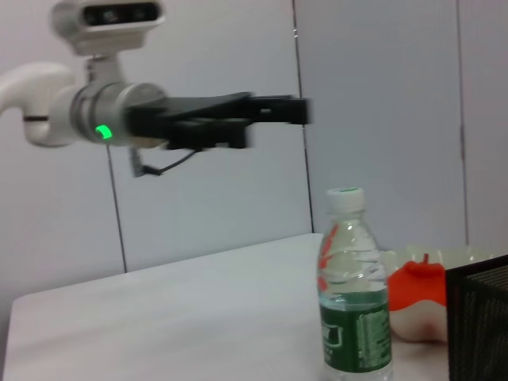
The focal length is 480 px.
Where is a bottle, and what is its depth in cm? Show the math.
Position in the image: (348, 294)
Edges: (317, 287), (386, 283)
Span in pixels = √((386 - 317)² + (287 - 283)²) = 69 px
Physical span ≈ 5.9 cm
Depth = focal length · physical span / span in pixels = 480 · 5.9 / 69 = 41.0 cm
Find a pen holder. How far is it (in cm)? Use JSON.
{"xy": [480, 317], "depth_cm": 35.8}
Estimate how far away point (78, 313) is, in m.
0.710
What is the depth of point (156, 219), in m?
0.923
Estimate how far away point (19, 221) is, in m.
0.828
